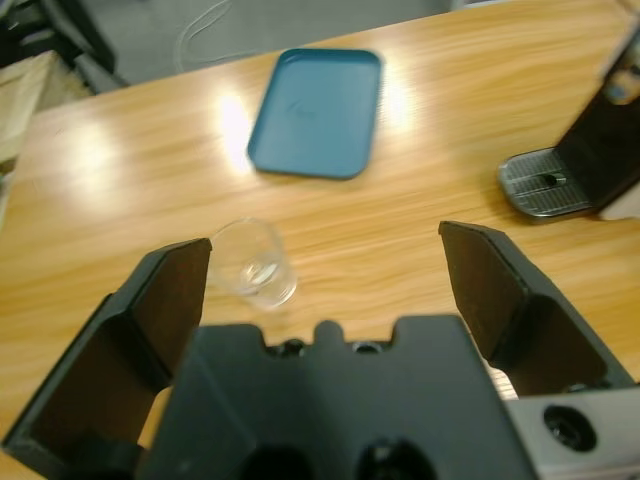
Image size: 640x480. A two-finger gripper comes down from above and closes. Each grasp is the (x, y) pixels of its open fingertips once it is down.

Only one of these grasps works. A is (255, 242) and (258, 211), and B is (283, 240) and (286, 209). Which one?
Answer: A

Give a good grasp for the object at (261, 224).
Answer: [[252, 242], [255, 209]]

